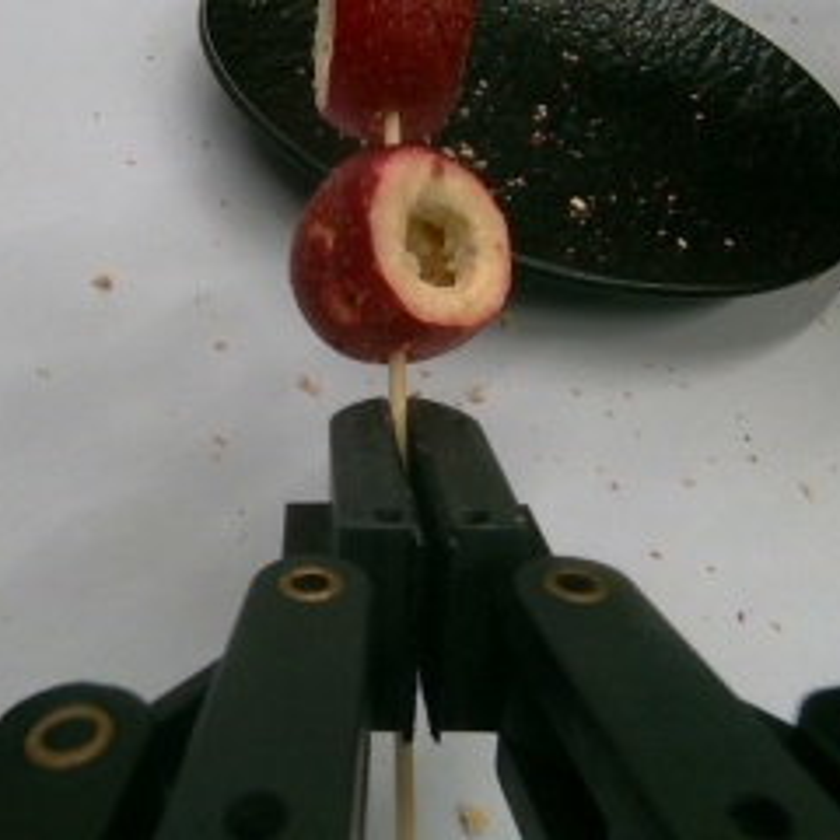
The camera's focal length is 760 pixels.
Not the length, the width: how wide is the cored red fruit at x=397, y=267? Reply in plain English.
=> From the image, the width of the cored red fruit at x=397, y=267 is estimated at 2.5 cm.
